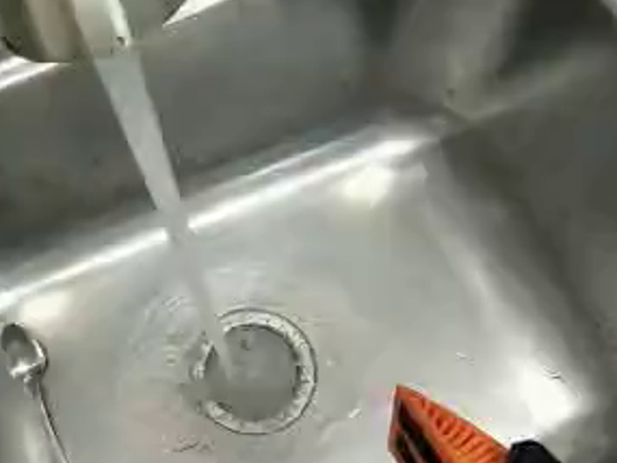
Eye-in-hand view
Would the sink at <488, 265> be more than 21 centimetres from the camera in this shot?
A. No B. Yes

B

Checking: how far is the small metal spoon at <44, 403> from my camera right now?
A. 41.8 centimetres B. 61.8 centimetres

A

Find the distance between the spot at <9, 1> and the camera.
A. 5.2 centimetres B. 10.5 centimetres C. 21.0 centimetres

B

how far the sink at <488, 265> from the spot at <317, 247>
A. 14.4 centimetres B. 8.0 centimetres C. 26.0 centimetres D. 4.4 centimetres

A

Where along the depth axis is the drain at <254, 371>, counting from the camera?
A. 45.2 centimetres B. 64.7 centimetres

A

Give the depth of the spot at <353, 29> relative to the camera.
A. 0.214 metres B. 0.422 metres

B

